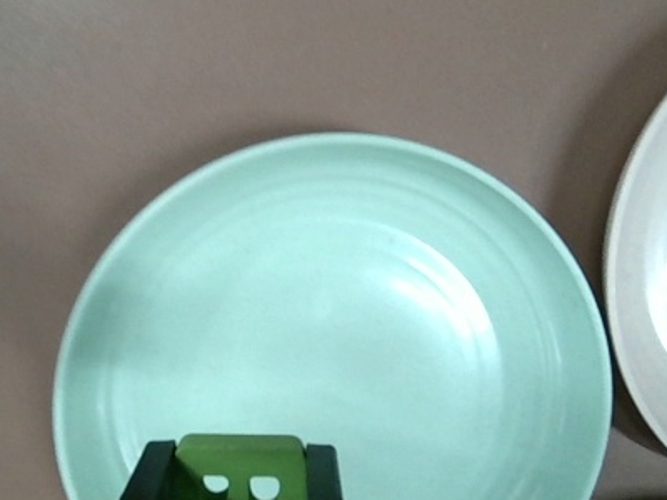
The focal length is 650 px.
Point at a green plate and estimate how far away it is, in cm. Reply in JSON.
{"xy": [409, 282], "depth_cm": 24.4}
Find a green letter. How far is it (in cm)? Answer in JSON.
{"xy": [237, 485], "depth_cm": 14.8}
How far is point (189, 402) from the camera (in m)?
0.243
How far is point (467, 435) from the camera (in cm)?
25.3
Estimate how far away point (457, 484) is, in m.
0.254
